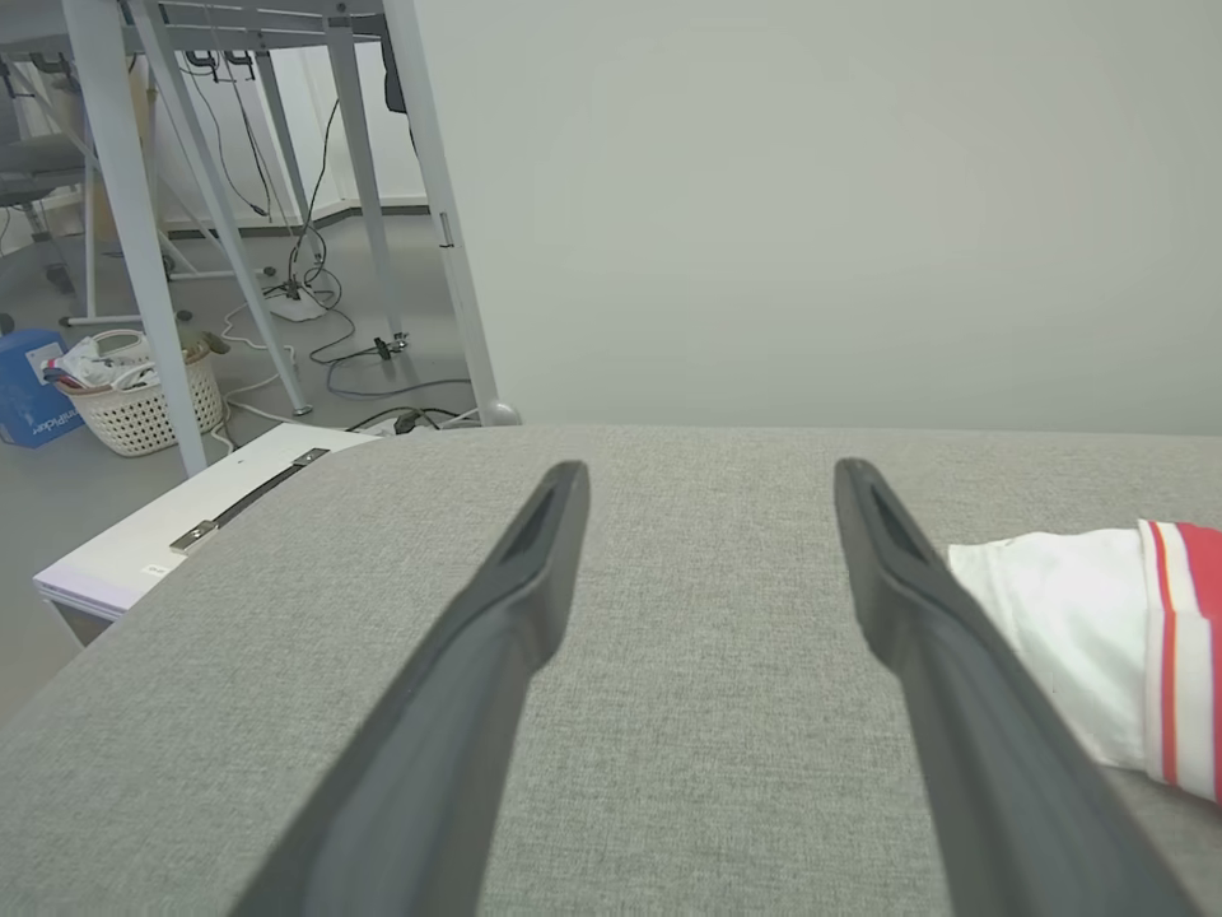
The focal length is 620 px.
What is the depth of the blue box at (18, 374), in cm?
115.5
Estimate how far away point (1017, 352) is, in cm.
57.8
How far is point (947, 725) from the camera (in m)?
0.064
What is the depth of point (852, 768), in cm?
20.1
